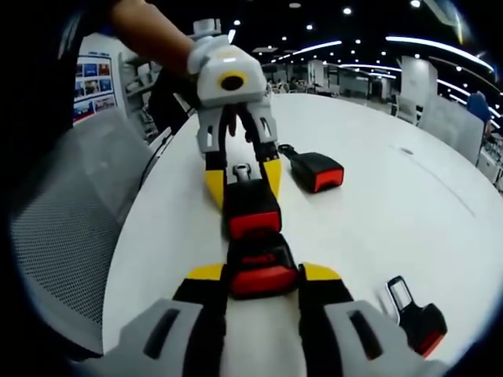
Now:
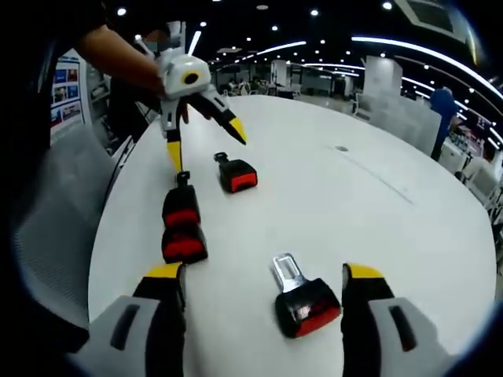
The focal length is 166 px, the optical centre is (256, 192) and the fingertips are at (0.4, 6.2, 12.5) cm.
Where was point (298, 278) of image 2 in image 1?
[410, 305]
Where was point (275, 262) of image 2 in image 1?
[387, 287]
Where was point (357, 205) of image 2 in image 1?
[437, 214]
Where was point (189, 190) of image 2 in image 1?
[260, 186]
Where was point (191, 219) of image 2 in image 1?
[270, 226]
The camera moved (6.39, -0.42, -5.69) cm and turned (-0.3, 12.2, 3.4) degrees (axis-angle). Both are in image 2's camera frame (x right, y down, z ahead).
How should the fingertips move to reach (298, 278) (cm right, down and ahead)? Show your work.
Same point in image 1: (410, 305)
Lens distortion: too large to triangulate
Depth ≈ 14.0 cm
Right of the camera ≈ 3.9 cm
Down from the camera ≈ 8.2 cm
From the fingertips = (right, down, depth) - fingertips = (3.9, 8.2, 14.0) - (0.4, 6.2, 12.5) = (3.5, 2.0, 1.5) cm
Would the fingertips close on that exact spot? no
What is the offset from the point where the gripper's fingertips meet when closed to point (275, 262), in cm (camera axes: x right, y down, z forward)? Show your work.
Same point in image 1: (387, 287)
Lens distortion: too large to triangulate
Depth ≈ 15.9 cm
Right of the camera ≈ 1.9 cm
Down from the camera ≈ 7.2 cm
From the fingertips = (right, down, depth) - fingertips = (1.9, 7.2, 15.9) - (0.4, 6.2, 12.5) = (1.5, 1.0, 3.4) cm
Would the fingertips close on that exact spot? no
